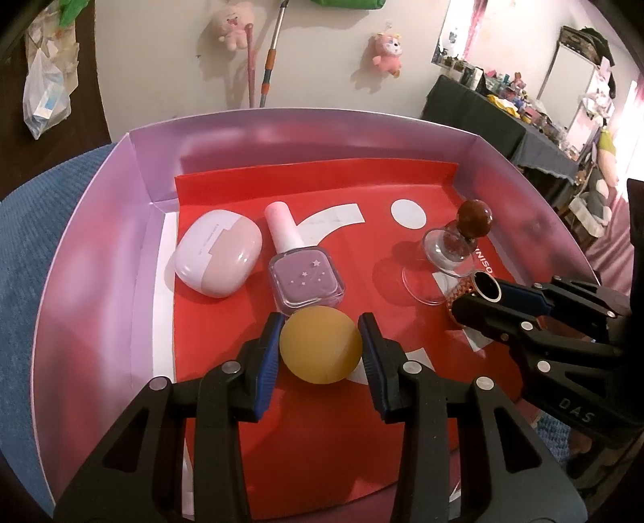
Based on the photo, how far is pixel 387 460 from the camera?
88 millimetres

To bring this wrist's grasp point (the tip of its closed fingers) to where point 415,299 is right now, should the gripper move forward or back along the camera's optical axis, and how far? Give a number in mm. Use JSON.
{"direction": "forward", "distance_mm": 19}

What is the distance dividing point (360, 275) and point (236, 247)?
0.08m

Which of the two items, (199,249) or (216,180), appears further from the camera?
(216,180)

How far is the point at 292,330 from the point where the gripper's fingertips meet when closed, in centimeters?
2.7

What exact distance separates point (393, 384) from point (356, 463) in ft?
0.19

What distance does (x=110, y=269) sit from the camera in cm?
10.3

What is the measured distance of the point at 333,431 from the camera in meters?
0.10

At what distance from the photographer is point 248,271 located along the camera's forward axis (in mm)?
130

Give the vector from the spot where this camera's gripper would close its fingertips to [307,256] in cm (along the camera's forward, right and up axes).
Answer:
(0.2, -0.6, 3.6)

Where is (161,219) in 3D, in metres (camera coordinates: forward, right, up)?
(0.158, -0.119, 0.028)

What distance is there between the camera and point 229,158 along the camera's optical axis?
161 mm

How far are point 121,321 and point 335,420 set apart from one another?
5.05 inches

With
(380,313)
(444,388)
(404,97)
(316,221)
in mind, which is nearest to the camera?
(444,388)

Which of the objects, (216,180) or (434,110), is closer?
(216,180)

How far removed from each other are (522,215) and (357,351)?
0.20 m

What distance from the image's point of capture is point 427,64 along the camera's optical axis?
100.2 cm

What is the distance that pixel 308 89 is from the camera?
1029 mm

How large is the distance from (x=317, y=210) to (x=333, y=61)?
1180 millimetres

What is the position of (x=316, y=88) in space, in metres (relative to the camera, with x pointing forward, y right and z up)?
(1.032, -0.018, 0.842)

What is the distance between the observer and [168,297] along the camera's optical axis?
126 mm

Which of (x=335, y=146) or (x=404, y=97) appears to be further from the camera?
(x=404, y=97)

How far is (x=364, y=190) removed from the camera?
0.660ft

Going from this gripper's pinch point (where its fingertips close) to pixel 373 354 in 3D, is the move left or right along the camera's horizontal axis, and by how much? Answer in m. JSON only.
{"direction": "right", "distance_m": 0.021}

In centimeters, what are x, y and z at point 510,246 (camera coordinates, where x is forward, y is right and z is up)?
(18.5, 18.2, 1.1)

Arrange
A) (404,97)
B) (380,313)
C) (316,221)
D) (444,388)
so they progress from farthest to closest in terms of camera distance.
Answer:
(404,97), (316,221), (380,313), (444,388)

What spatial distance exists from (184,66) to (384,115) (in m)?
1.15
